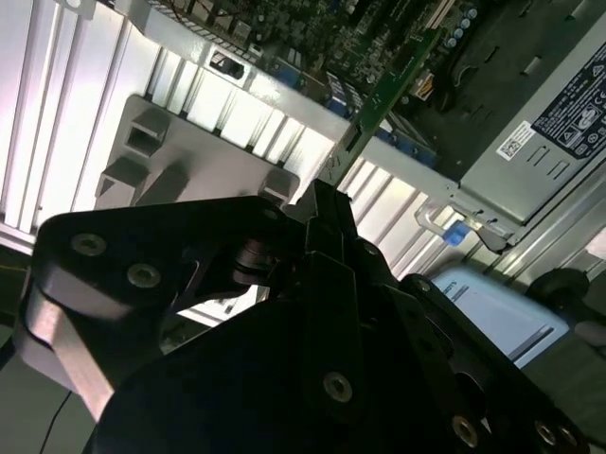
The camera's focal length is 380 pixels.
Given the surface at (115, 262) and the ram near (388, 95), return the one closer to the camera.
the surface at (115, 262)
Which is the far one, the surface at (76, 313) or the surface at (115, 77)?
the surface at (115, 77)
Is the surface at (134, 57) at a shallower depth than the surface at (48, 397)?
yep
